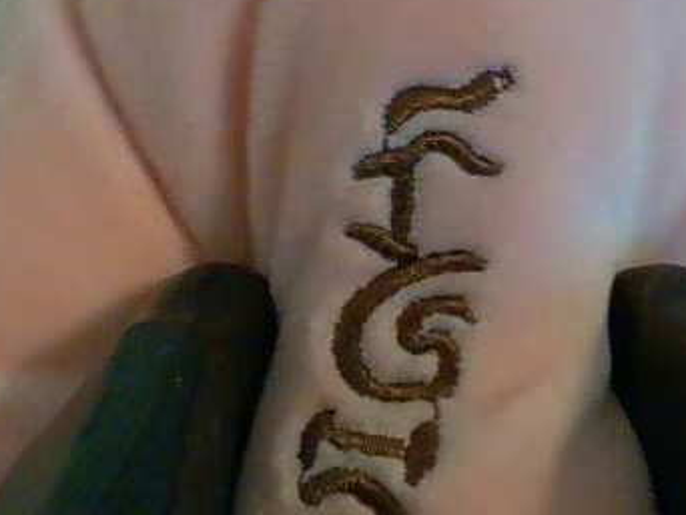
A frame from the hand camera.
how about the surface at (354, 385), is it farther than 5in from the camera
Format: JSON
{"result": false}
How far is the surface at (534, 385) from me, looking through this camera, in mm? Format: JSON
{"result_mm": 76}
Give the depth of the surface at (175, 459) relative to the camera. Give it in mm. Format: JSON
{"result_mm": 64}
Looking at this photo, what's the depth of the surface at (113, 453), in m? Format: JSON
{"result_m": 0.063}
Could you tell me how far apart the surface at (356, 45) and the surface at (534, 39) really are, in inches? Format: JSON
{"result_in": 0.7}
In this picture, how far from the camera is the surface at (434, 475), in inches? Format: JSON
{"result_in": 2.8}
